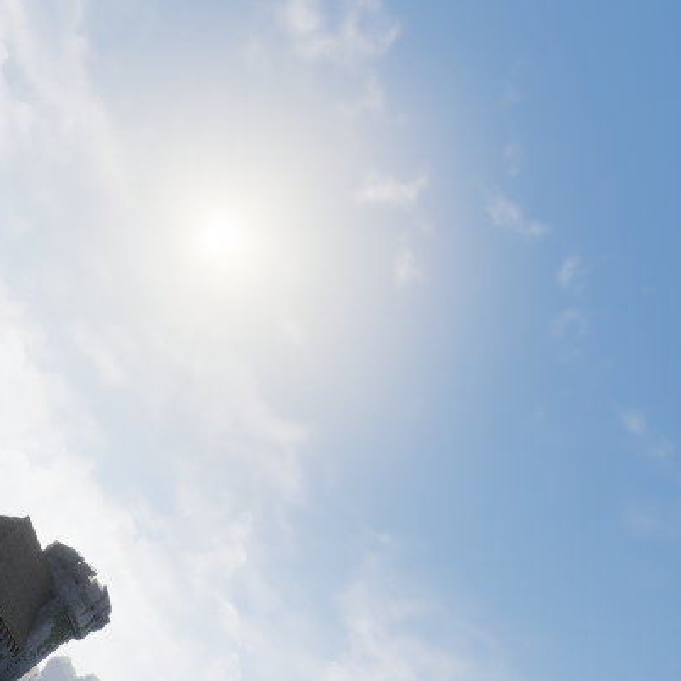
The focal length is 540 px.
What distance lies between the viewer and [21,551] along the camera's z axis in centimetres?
3958

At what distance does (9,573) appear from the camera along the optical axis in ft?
125

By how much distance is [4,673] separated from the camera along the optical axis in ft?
139

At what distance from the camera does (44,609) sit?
147 feet

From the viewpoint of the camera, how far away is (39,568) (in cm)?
4351

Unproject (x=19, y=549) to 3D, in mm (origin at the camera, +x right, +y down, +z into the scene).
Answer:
(-26158, 17286, 39254)

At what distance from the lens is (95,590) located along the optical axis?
4712 cm

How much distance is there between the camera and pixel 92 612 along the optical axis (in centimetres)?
4846

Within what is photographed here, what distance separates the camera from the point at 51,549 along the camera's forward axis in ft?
161

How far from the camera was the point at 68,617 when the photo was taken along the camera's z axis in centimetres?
4573
